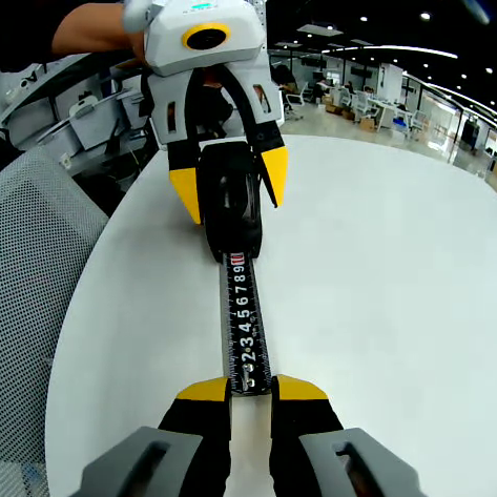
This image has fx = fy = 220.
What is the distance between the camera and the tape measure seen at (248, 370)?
116 millimetres
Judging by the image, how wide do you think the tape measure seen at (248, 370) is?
22 millimetres
